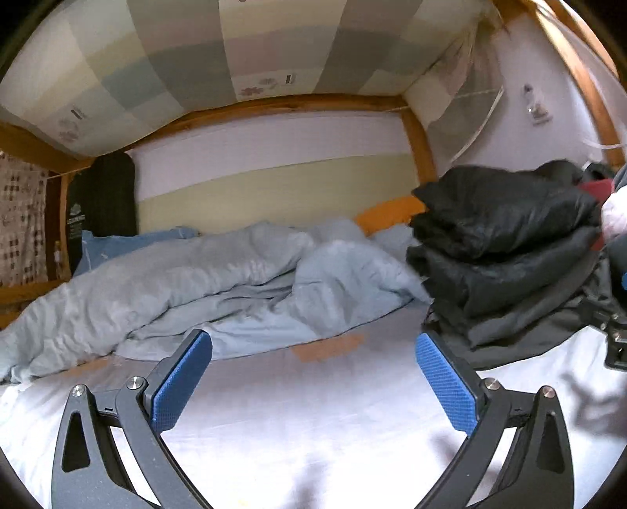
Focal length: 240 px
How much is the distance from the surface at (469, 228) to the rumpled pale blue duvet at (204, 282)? About 608 mm apart.
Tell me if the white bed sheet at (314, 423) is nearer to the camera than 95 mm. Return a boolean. False
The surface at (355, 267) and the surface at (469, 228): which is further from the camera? The surface at (355, 267), I'd say.
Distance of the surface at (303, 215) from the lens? Depth: 1077 mm.
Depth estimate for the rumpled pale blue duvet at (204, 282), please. I'd estimate 605 mm.
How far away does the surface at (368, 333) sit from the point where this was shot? About 443 mm from the camera.
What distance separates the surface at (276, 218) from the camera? It's 1053 mm away.
